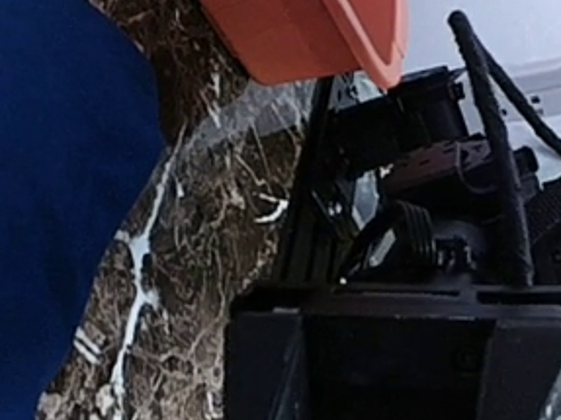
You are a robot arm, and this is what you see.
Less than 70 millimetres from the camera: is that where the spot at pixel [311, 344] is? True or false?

false

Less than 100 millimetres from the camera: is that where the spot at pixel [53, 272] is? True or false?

false

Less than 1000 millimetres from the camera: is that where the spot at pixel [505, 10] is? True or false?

true

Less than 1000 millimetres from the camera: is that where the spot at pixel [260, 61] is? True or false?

true

